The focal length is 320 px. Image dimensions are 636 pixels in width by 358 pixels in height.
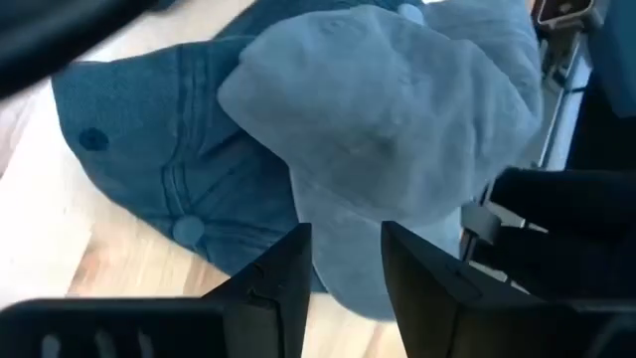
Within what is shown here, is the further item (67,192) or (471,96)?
(67,192)

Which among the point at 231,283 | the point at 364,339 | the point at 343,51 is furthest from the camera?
the point at 364,339

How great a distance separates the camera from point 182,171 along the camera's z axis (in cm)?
14.1

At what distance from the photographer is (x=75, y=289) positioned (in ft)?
0.556

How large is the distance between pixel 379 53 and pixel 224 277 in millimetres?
158

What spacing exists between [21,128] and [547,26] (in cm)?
41.0

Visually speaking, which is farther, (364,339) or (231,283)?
(364,339)

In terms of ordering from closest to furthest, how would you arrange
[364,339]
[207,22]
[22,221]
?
1. [22,221]
2. [207,22]
3. [364,339]

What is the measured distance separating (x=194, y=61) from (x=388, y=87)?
0.081m

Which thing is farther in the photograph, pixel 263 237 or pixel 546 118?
pixel 546 118

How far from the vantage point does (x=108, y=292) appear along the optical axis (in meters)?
0.176

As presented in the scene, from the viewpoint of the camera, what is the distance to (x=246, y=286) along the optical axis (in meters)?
0.064

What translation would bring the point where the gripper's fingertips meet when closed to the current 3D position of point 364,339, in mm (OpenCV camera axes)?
(25, 106, 146)

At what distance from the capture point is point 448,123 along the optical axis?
14.4cm

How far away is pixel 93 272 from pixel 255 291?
15.8 centimetres

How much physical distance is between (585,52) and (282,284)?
1.187ft

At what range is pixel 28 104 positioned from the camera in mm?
155

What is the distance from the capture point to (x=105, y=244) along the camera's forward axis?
0.570 ft

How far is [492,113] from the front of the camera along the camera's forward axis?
0.147 m

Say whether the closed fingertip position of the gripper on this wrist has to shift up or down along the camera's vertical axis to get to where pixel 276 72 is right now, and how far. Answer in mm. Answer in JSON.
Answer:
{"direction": "up", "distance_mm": 64}

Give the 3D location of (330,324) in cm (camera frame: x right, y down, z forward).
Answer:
(0.8, 10.6, 24.0)

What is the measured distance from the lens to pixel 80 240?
16.9 cm

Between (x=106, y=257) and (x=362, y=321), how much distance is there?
183mm

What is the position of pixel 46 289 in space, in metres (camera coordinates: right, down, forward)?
(-0.141, 0.055, 0.164)

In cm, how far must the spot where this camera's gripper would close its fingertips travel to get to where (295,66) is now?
7.3

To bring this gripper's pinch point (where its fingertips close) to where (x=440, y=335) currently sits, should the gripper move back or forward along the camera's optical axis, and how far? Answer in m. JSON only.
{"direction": "back", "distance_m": 0.043}

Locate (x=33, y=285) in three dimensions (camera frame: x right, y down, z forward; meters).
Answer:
(-0.145, 0.052, 0.161)
